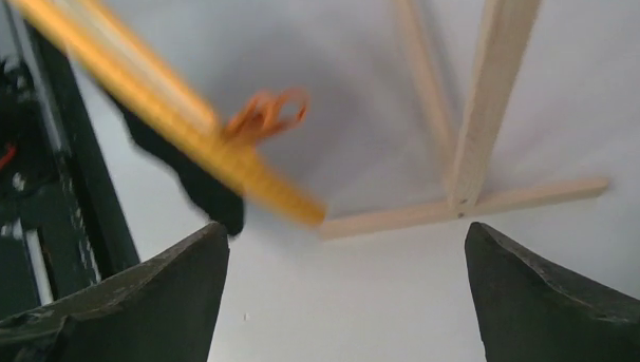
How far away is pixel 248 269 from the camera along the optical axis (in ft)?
1.43

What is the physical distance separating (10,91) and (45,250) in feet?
0.65

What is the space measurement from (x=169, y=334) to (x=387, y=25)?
51.6 cm

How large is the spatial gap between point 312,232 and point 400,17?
0.30 m

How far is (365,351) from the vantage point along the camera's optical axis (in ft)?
1.26

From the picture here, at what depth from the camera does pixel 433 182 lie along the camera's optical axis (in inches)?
17.56

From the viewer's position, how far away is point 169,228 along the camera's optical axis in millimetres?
472

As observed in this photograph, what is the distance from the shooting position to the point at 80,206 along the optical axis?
50.2 centimetres

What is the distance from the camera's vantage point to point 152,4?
2.097ft

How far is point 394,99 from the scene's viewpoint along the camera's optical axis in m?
0.50

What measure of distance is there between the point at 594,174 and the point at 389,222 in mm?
205

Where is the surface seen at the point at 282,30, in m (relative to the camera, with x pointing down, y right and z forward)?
(-0.190, -0.046, 0.577)

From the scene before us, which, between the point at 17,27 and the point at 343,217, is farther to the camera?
the point at 17,27

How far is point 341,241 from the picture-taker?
43.4 cm

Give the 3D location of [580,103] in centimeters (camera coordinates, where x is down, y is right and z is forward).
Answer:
(-8.1, 27.4, 45.9)

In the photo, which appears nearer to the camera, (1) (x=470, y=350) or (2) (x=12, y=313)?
(1) (x=470, y=350)

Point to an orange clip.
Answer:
(264,115)

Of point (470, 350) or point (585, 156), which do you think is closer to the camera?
point (470, 350)
